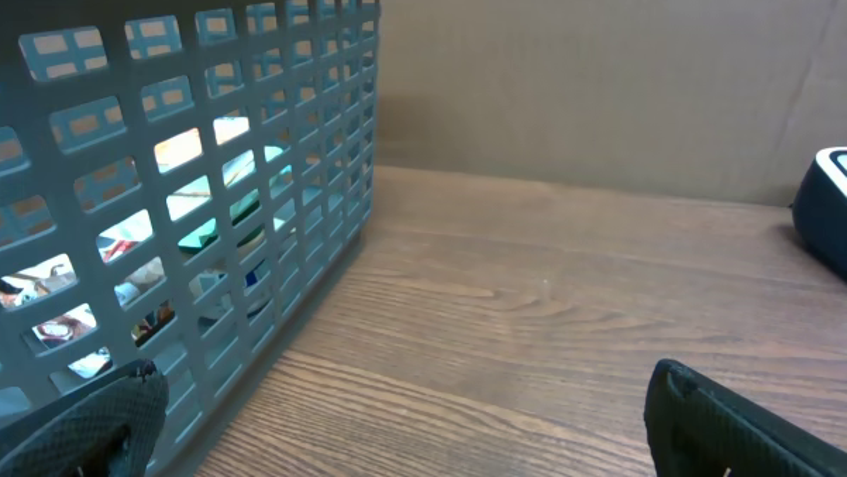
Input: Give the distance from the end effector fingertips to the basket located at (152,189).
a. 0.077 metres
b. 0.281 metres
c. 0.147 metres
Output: c
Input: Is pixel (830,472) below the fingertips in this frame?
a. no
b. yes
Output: b
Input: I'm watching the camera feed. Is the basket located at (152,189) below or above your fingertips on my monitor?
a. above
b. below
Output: a
